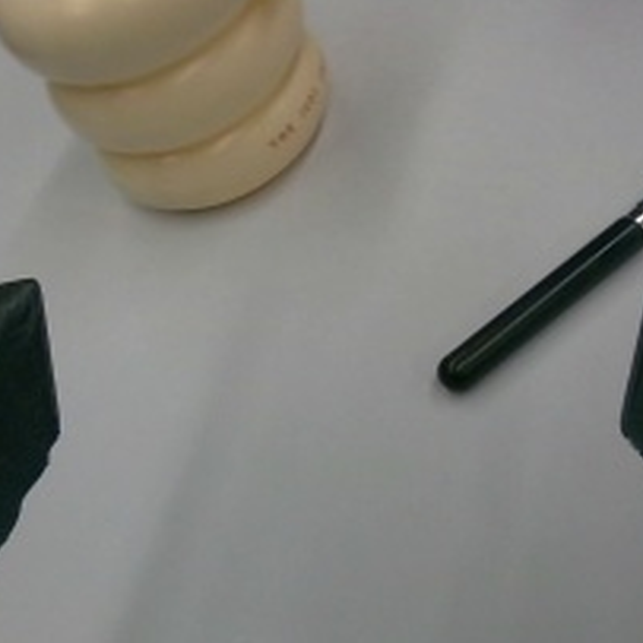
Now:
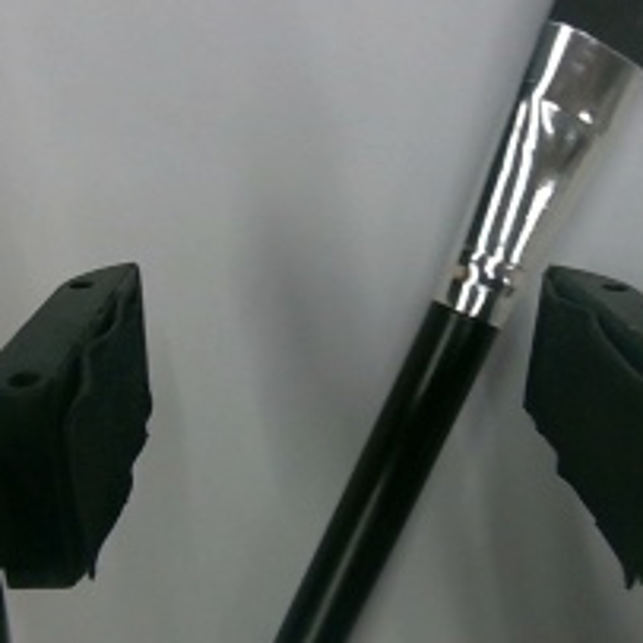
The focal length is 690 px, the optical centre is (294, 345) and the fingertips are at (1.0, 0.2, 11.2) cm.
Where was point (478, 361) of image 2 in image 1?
[625, 257]
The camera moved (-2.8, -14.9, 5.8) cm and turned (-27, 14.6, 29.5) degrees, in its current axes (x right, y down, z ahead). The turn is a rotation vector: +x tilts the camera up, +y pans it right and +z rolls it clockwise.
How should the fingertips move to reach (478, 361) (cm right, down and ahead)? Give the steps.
Same point in image 1: (625, 257)
Lens distortion: small
With the camera's turn undone = (625, 257) rotated by (27, -14.6, -29.5) degrees = (297, -233)
Disparity in y = -233 − 361 = -594 px
Pixels from centre = -233 − 345 = -578 px
Depth = (focal length × move down − pixels from centre × move ahead) ÷ disparity = (690 × (-14.9) − (-578) × 5.8) ÷ (-594) = (-10281 − (-3352.4)) ÷ (-594) = -6928.6 ÷ (-594) = 11.7 cm
Right of the camera = (x − centre x) × depth ÷ focal length = (478 − 294) × 11.7 ÷ 690 = 3.1 cm
Down from the camera = (y − centre y) × depth ÷ focal length = (361 − 345) × 11.7 ÷ 690 = 0.3 cm
From the fingertips = (right, down, depth) − fingertips = (3.1, 0.3, 11.7) − (1.0, 0.2, 11.2) = (2.1, 0.1, 0.5) cm
Would closing now pinch that exact spot? maybe
